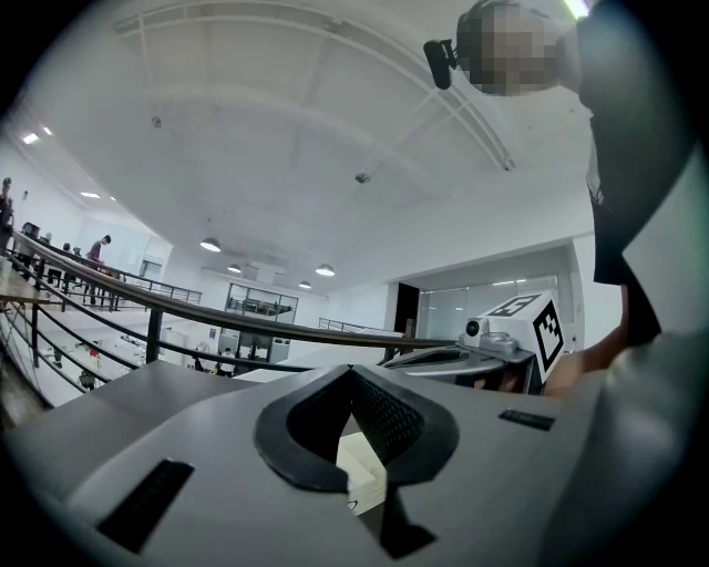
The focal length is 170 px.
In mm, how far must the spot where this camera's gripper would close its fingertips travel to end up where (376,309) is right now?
4527

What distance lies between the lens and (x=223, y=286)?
5.613 meters

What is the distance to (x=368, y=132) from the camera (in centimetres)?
195.1

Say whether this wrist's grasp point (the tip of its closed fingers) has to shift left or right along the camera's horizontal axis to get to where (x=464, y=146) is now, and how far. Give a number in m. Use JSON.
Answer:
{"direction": "right", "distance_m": 1.643}

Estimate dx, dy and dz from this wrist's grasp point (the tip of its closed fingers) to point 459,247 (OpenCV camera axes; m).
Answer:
(1.718, -0.650, 2.270)

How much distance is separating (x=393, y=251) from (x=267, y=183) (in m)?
3.295

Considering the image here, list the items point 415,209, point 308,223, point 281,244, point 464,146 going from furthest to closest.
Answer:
point 281,244, point 308,223, point 415,209, point 464,146

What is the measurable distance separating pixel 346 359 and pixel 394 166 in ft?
10.381

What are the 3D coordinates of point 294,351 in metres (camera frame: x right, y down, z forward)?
(-2.705, 3.176, 7.385)

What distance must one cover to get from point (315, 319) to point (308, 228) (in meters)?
3.505

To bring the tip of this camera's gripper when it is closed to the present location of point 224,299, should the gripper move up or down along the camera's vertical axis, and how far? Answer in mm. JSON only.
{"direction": "down", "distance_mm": 525}

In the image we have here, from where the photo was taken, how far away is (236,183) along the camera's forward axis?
309.7cm

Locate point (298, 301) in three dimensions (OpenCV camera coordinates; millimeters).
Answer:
(-2084, 679, 6420)

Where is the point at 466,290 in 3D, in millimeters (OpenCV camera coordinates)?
(3053, 161, 3913)

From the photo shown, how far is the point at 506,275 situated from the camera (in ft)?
9.054

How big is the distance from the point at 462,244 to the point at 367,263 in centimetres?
275.3

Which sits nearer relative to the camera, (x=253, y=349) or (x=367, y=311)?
(x=367, y=311)

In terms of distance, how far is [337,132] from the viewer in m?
1.886

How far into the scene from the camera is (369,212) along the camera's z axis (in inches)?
150.57

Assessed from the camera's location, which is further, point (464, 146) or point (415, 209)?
point (415, 209)

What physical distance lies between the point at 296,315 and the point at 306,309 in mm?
445

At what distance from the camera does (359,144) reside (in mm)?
2048

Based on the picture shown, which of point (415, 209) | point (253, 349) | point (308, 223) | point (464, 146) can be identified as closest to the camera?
point (464, 146)

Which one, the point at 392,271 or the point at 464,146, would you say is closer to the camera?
the point at 464,146

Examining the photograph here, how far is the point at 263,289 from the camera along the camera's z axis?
6060mm

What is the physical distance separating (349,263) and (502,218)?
455.8cm

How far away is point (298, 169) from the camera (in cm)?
281.9
